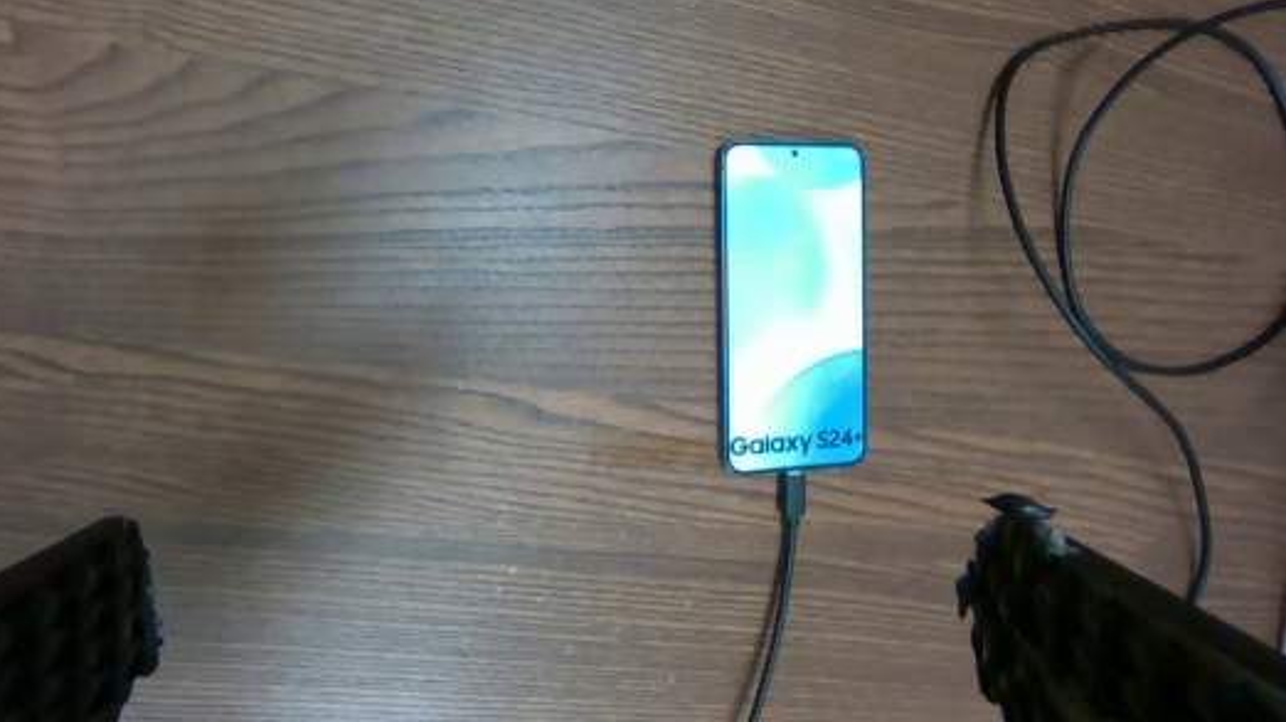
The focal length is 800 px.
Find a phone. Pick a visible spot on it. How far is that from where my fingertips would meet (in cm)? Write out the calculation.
Where the fingertips would meet: at (530, 564), depth ≈ 9.5 cm
Phone: at (792, 183), depth ≈ 38.3 cm
Ahead = object depth - fingertip depth = 38.3 - 9.5 = 28.8 cm
Right of the fingertips ≈ 12.2 cm
Down from the fingertips ≈ -8.0 cm
Straight-line distance = √(ahead² + right² + down²) = √(28.8² + 12.2² + (-8.0)²) = 32.3 cm
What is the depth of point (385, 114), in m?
0.35
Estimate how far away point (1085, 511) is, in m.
0.44
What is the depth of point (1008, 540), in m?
0.09
